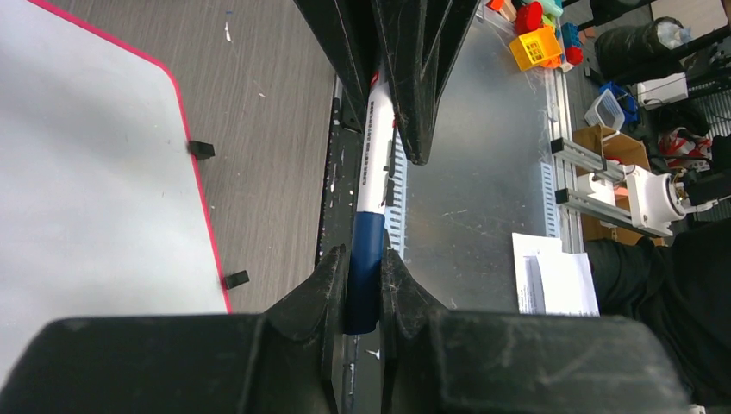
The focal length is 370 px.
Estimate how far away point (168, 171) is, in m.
0.34
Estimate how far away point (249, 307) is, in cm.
41.0
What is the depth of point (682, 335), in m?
0.84
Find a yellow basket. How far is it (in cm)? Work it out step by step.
Position in the image: (534, 47)
Edge pixels: (529, 32), (541, 61)
Apparent span = √((541 − 529)² + (61 − 32)²) = 31 px
Physical span ≈ 6.5 cm
Distance = focal length × physical span ÷ apparent span = 370 × 6.5 ÷ 31 = 77.6 cm
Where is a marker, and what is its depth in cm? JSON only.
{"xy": [364, 273], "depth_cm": 12.7}
